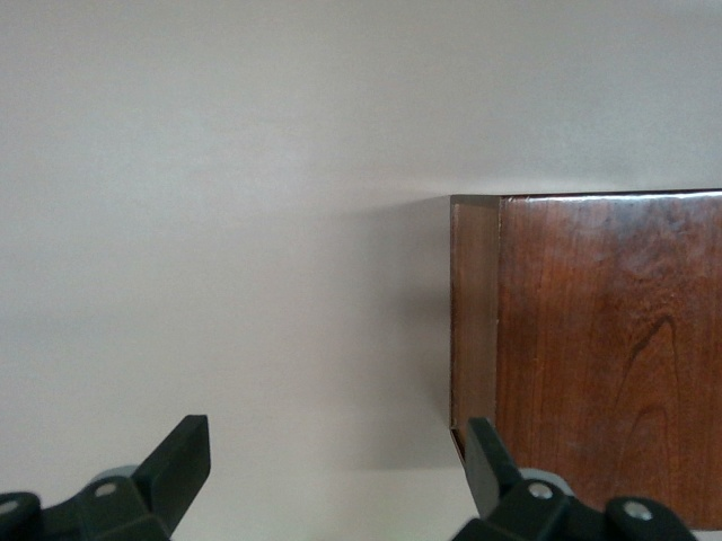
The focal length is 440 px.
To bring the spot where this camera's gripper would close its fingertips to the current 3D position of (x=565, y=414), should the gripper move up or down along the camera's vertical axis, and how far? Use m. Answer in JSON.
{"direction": "down", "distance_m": 0.071}

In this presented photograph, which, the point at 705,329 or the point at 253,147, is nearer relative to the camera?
the point at 705,329

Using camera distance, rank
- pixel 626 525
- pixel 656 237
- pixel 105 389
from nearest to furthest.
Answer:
pixel 626 525 < pixel 656 237 < pixel 105 389

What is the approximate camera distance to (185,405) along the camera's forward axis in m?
0.638

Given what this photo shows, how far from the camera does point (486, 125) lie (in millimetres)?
574

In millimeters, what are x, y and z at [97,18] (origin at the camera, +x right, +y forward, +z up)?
(-335, 544, 322)

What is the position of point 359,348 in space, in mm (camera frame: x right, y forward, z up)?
(-8, 626, -105)

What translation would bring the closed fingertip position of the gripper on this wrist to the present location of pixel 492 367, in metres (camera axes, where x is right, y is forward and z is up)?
(0.133, 0.256, -0.027)

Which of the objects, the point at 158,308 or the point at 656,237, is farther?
the point at 158,308

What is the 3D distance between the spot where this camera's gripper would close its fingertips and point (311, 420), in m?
0.510

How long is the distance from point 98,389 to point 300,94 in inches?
20.02

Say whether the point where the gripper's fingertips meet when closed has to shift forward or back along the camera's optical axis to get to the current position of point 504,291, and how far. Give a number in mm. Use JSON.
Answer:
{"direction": "forward", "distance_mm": 231}

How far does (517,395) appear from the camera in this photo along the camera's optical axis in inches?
16.25

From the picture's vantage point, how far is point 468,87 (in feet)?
1.853

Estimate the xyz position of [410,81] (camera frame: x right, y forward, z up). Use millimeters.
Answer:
(59, 563, 250)

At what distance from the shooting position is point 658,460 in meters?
0.427

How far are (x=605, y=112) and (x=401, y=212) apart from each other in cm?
29.9

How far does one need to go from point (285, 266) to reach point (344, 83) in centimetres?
25.3

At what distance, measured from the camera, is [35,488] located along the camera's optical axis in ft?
2.159

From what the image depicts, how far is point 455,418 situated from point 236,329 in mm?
331

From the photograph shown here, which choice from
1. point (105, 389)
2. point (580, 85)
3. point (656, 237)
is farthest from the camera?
point (105, 389)

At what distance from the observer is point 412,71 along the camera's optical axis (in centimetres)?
56.0

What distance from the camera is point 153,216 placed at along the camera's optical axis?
1.935 feet

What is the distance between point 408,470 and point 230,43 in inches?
25.50

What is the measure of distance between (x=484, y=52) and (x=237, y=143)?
34.1cm

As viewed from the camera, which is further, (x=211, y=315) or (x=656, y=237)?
(x=211, y=315)

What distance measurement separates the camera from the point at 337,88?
22.15 inches
